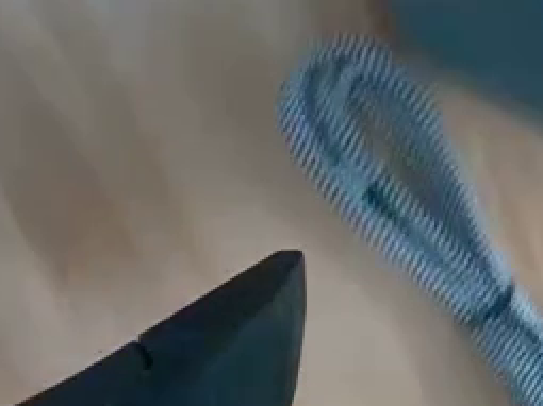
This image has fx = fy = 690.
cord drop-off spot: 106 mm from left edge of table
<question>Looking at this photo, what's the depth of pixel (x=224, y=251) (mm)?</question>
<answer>193 millimeters from the camera.</answer>
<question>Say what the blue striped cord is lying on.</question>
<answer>The cord is lying on a pale, wood-like surface.</answer>
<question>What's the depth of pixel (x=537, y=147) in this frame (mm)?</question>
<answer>I'd estimate 200 millimeters.</answer>
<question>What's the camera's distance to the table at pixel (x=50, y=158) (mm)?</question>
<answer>Estimated at 184 millimeters.</answer>
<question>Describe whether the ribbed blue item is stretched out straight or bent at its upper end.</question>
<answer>It is bent back on itself into a loop at its upper end.</answer>
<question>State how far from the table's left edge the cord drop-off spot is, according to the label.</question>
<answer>The cord drop-off spot is 106 mm from the left edge of the table.</answer>
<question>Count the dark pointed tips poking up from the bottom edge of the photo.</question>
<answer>One</answer>
